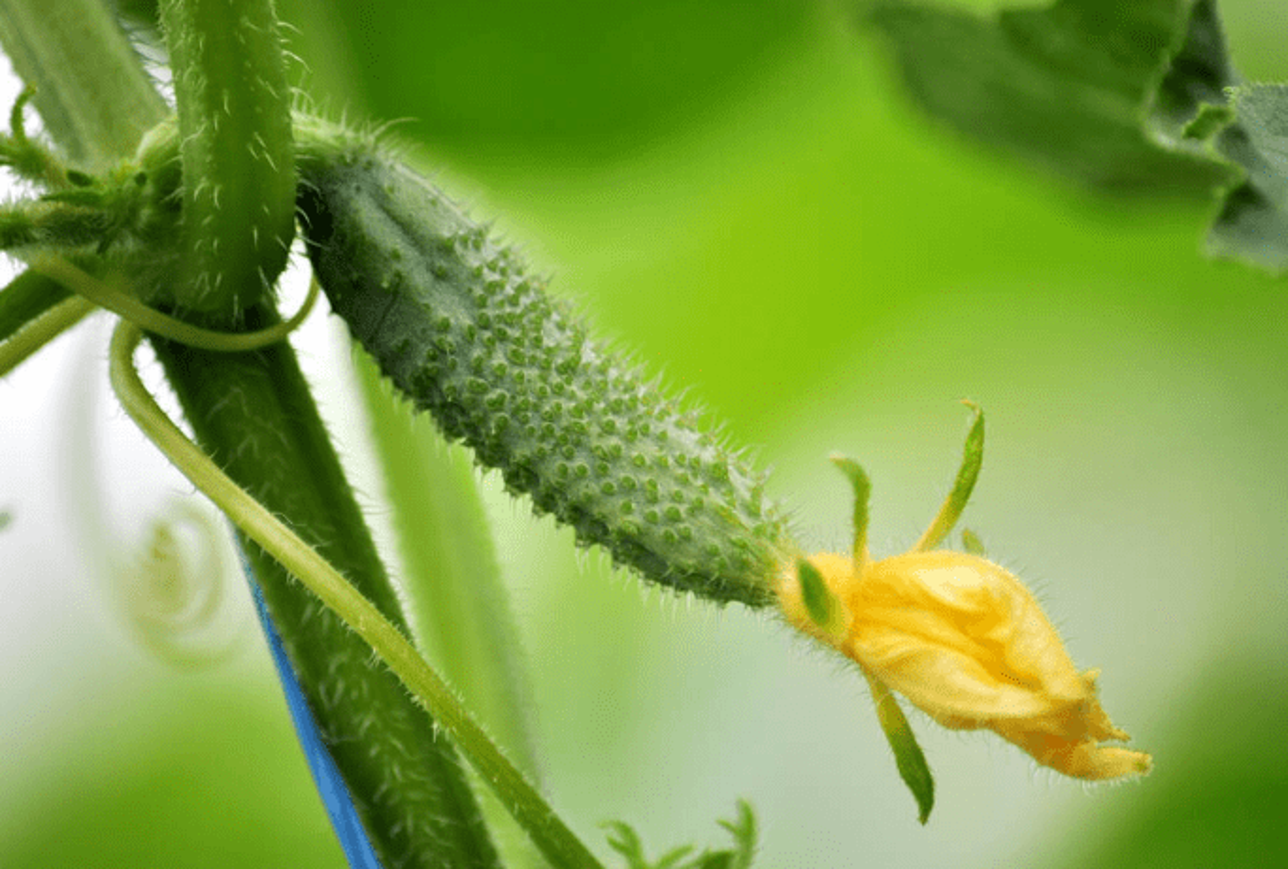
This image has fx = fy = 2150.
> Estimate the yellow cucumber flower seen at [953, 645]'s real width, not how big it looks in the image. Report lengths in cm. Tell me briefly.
Around 1.4 centimeters, I'd say.
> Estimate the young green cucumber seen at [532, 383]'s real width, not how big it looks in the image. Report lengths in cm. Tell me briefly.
Around 1.2 centimeters, I'd say.
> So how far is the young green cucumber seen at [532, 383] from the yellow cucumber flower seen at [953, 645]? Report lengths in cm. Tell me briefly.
About 3.7 centimeters, straight-line.
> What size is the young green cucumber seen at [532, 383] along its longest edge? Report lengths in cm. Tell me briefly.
Approximately 4.7 centimeters.
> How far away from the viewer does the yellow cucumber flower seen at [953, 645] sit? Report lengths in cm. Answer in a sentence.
I'd say 15.1 centimeters.
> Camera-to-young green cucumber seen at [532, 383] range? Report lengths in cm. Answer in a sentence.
I'd estimate 16.1 centimeters.
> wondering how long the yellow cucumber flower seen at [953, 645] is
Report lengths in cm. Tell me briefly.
2.7 centimeters end to end.
